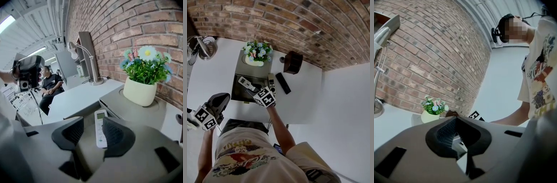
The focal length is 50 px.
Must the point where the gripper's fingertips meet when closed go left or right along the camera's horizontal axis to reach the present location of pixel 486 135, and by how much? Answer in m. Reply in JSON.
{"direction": "right", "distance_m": 0.034}

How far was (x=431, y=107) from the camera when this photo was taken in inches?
11.14

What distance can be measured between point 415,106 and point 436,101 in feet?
0.80

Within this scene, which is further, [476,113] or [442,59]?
[442,59]

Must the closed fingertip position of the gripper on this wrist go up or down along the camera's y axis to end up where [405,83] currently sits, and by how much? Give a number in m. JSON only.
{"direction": "up", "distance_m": 0.109}

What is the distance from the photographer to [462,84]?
0.70 m

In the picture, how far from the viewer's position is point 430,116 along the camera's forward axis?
0.902 feet

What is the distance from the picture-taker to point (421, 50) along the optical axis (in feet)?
0.88

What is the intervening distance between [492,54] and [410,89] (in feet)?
5.91

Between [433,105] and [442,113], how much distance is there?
0.33 m

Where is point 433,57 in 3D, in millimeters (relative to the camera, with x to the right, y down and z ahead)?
(-261, -290, 360)

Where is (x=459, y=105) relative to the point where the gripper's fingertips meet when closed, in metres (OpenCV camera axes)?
(-0.065, 0.153, 0.652)

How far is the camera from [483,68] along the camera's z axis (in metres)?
1.05

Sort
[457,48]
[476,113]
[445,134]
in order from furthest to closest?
[457,48]
[476,113]
[445,134]

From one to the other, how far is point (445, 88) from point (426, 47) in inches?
16.58

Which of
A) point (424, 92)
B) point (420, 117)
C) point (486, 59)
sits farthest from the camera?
point (486, 59)

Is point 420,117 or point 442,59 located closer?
point 420,117

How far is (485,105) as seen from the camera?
0.95m

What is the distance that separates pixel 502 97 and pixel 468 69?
28.10 inches

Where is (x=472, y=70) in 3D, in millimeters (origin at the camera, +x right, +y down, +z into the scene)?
(104, -306, 786)

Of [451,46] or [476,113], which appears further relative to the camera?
[451,46]

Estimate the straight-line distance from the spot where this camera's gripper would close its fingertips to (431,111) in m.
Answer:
0.27

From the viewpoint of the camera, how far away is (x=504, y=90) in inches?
34.57

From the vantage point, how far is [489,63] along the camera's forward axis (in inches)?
47.16

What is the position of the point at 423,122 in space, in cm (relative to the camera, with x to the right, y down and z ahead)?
(-25.2, 20.0, 24.6)

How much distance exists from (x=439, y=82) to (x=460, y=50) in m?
0.46

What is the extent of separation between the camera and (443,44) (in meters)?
0.39
